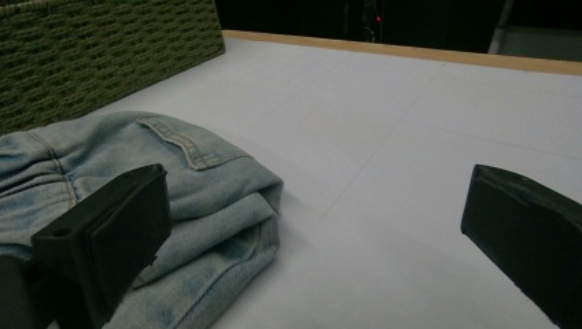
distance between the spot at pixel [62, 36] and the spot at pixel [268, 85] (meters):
0.223
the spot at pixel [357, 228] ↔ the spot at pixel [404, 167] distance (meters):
0.068
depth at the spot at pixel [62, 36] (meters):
0.313
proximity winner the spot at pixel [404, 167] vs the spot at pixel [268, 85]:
spot at pixel [404, 167]
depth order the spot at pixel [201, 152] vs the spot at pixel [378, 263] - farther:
spot at pixel [201, 152]
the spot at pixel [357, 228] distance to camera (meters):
0.182
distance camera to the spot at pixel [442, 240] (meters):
0.169
